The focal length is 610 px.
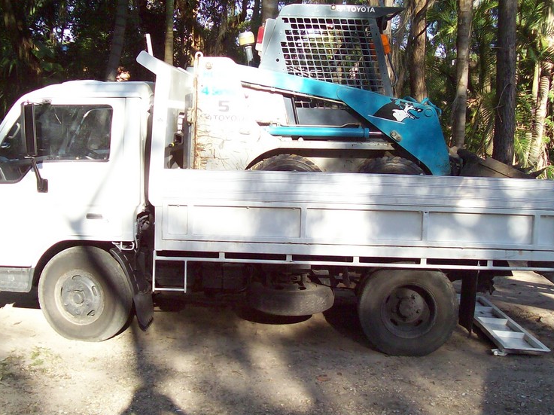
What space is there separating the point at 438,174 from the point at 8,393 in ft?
14.5

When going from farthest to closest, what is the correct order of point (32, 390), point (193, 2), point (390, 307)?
point (193, 2), point (390, 307), point (32, 390)

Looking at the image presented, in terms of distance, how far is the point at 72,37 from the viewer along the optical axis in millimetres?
15923

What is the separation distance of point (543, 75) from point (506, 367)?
1103 cm

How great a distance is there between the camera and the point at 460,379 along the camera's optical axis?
17.7ft

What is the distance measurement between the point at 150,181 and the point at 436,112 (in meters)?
2.96

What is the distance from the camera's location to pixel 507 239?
539cm

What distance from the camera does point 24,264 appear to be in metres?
5.84

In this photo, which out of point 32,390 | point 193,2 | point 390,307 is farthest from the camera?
point 193,2

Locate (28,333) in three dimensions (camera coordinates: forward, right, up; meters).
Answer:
(6.24, -2.55, -1.29)

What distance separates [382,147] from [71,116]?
10.1 feet

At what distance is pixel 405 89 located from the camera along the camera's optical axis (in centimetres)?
2168

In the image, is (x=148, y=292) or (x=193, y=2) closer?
(x=148, y=292)

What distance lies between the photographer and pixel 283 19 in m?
6.47

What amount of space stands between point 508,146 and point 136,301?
6162 mm

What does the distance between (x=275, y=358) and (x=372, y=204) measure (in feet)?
5.74

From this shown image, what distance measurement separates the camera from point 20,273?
5.86m

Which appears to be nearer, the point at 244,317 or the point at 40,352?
the point at 40,352

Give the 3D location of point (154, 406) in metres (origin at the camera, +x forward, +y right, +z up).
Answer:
(4.73, -0.95, -1.54)

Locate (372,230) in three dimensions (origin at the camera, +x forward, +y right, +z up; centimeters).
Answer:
(538, 84, -20)

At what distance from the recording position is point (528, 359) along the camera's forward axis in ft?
19.3

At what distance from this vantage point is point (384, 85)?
6.55m
